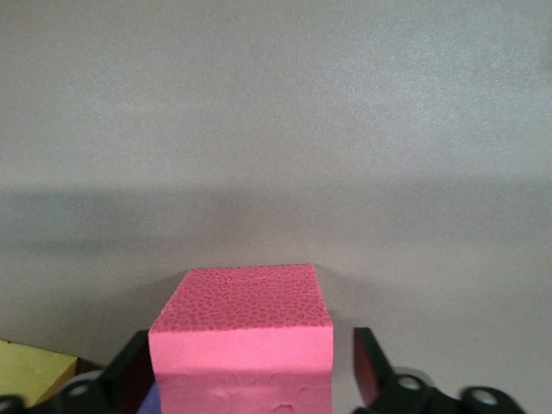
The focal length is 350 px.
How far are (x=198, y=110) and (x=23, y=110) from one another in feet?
0.255

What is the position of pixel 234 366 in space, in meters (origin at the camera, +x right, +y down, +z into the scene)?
(-0.013, 0.050, 0.109)

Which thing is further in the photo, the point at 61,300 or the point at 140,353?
the point at 61,300

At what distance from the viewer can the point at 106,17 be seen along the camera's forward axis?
5.80 inches

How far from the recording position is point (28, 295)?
167 mm

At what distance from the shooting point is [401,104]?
0.508 ft

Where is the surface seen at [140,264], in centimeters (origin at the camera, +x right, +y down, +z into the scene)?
(-6.4, 2.7, 16.3)

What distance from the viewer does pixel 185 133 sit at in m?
0.153

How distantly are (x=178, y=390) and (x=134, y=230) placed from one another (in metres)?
0.077

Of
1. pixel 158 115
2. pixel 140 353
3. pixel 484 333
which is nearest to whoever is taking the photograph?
pixel 140 353

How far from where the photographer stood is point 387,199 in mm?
161

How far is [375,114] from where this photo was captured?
15.5 cm

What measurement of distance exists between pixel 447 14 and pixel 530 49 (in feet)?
0.134

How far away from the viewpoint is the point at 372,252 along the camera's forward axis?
16.5cm

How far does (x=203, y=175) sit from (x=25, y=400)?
0.406ft

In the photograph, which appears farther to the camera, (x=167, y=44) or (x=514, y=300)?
(x=514, y=300)

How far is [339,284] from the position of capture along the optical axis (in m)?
0.167
